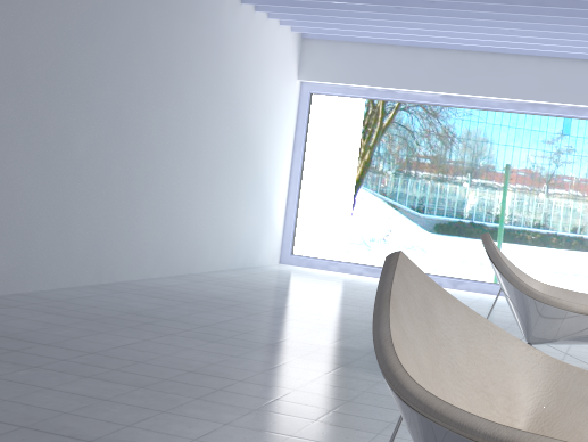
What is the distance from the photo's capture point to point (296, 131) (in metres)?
11.0

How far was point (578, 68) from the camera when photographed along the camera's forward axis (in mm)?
9928

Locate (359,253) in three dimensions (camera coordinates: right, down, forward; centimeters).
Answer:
(82, 40, 1248)

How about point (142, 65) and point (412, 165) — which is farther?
point (412, 165)

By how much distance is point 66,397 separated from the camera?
12.5 ft

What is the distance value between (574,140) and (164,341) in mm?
7655

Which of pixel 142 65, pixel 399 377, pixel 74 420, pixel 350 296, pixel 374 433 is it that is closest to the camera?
pixel 399 377

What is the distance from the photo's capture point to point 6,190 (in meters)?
6.16

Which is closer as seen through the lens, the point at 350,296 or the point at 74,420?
the point at 74,420

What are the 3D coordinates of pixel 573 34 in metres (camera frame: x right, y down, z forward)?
(2.49, -1.65, 8.90)

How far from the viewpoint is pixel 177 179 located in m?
8.39

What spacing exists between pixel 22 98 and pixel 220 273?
11.0 ft

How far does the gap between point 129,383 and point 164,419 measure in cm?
58

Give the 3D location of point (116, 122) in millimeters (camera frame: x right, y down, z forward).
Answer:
(-1279, -710, 7312)

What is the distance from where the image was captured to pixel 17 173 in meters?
6.24

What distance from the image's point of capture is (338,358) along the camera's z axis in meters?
5.38

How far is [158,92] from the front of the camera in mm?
7868

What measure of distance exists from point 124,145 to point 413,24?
3.29 metres

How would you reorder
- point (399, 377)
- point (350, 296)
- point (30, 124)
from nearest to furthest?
1. point (399, 377)
2. point (30, 124)
3. point (350, 296)

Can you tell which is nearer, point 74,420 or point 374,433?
point 74,420

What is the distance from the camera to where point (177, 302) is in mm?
6871

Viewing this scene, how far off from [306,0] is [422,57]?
7.22 ft

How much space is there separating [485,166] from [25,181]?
691 centimetres
